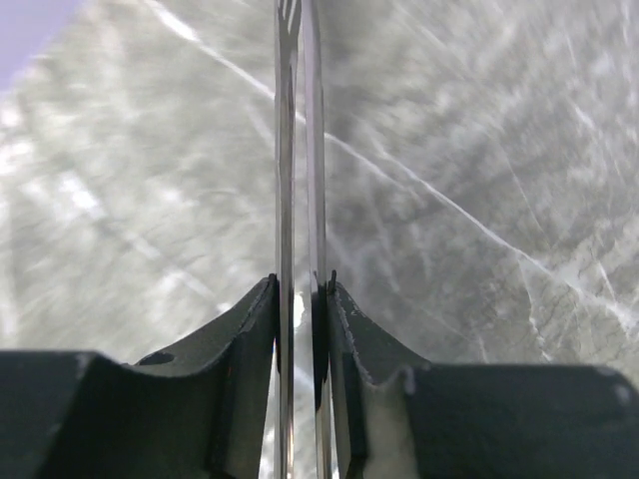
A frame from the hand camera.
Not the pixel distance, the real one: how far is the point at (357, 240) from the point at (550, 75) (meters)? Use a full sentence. As the crow flies, the point at (357, 240) to the point at (550, 75) is 0.112 meters.
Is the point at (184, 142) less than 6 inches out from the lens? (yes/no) no
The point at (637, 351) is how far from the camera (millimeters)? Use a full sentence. From the viewpoint of this photo, the point at (637, 351) is 167 millimeters away.
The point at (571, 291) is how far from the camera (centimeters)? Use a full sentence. The camera sees the point at (571, 291) at a depth of 17.0 centimeters.
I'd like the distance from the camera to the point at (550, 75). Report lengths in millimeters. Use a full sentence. The distance between the lens and the point at (550, 75) is 171 millimeters.
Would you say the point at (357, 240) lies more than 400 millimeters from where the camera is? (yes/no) no
